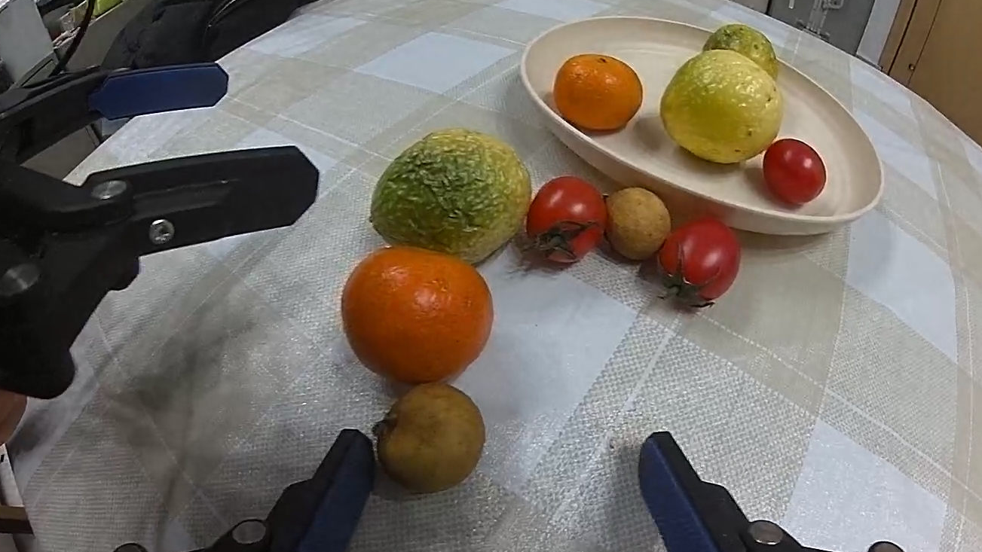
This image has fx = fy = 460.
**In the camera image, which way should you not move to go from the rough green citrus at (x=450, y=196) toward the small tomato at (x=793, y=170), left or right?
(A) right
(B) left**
(B)

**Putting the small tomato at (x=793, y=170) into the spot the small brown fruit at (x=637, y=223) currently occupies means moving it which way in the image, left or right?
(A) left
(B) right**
(A)

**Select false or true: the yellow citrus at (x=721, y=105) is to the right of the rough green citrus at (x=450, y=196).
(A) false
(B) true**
(B)

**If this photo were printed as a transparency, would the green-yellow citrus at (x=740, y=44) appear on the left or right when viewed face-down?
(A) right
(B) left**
(B)

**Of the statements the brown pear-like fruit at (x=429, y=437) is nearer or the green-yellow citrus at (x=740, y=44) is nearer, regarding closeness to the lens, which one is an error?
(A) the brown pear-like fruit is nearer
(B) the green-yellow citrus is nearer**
(B)

